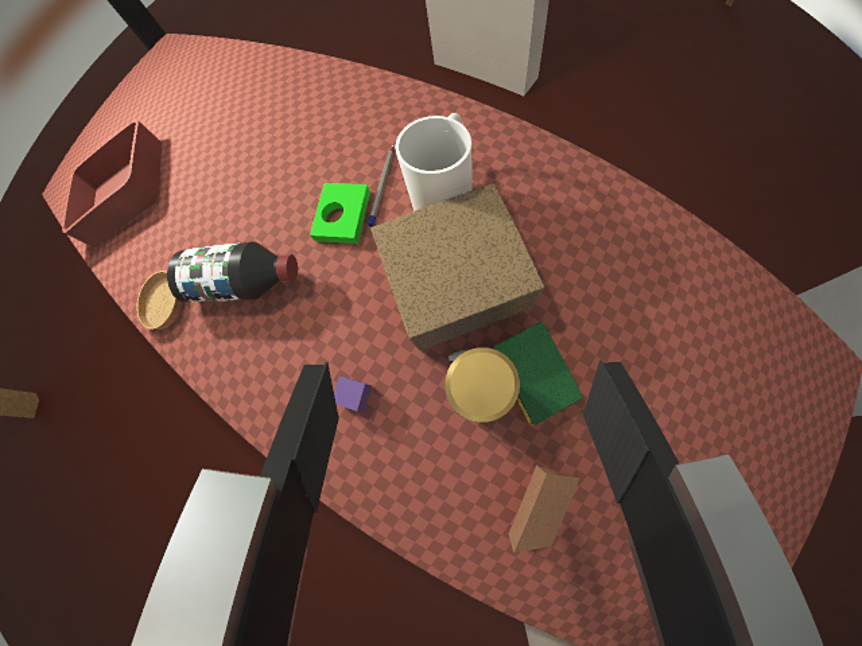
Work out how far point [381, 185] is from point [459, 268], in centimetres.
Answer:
18.0
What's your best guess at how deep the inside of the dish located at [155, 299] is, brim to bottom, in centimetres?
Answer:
1.4
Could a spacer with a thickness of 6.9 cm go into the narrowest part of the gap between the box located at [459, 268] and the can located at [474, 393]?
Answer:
No
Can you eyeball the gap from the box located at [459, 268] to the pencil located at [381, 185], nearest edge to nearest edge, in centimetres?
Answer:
4.2
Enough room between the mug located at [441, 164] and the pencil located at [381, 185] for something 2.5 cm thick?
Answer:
Yes
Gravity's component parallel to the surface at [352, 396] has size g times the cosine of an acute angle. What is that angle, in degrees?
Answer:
89
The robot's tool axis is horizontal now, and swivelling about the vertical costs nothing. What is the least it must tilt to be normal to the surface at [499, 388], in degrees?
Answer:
90
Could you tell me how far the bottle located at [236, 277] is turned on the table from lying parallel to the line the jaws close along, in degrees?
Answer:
1
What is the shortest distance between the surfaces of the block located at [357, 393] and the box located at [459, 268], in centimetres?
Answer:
6.3
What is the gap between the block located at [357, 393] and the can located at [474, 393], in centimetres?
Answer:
8.7
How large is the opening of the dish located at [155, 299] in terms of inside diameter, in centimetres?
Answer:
8.0
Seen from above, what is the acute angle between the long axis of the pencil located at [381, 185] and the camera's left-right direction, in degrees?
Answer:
79
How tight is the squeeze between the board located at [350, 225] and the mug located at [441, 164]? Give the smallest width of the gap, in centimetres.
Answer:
5.6
